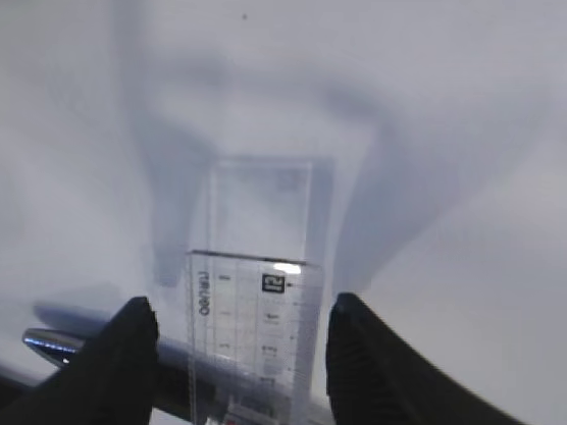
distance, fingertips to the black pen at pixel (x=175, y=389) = 3.3 cm.
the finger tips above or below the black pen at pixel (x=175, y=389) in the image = Above.
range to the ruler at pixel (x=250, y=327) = 11.4 cm.
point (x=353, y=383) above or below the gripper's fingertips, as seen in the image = Below.
